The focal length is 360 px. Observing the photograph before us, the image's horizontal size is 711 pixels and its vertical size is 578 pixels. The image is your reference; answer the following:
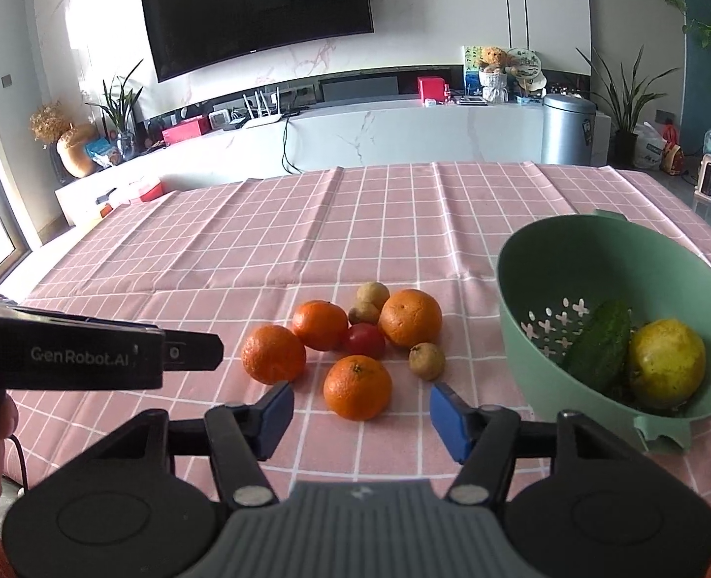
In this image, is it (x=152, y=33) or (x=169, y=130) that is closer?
(x=152, y=33)

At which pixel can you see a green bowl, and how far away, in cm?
[525, 275], 25.9 cm

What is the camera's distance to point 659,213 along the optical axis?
40.6 cm

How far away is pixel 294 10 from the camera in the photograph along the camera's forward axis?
4.647 ft

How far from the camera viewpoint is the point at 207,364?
0.161 metres

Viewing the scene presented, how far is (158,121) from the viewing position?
192.8 centimetres

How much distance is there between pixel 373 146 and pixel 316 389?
1.635 m

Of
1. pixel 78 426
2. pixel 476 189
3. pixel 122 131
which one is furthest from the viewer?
pixel 122 131

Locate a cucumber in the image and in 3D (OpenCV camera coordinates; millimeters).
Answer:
(599, 346), at (149, 34, 188)

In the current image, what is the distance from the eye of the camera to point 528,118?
4.948ft

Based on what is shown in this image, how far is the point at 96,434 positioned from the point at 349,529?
308 mm

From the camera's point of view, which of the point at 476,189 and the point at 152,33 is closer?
the point at 476,189

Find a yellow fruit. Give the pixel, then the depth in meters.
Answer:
[666,361], 0.168 meters

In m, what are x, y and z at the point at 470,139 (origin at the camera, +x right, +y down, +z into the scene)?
(0.554, -0.729, 1.624)

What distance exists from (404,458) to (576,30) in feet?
7.308

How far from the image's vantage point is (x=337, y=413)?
0.231m

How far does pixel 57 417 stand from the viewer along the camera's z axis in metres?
0.258

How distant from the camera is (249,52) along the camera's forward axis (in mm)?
1561

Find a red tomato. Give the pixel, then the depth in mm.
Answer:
(365, 339), 271 mm

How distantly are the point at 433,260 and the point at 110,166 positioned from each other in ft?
7.546

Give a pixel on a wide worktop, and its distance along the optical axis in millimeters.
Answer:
(417, 206), 481 millimeters

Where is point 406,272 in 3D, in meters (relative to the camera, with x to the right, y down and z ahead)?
(0.050, -0.016, 0.361)
